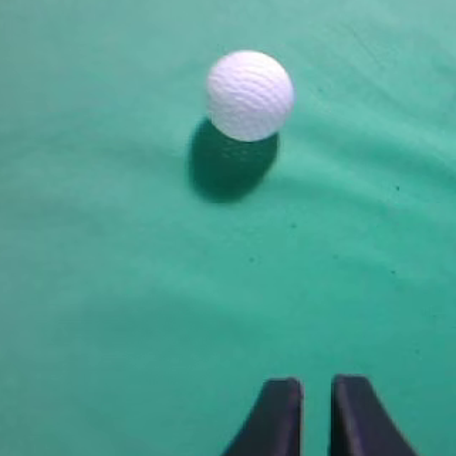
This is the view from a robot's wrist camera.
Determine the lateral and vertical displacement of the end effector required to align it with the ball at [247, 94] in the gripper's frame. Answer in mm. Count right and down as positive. -30, -26
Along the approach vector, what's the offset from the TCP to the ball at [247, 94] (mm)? 207
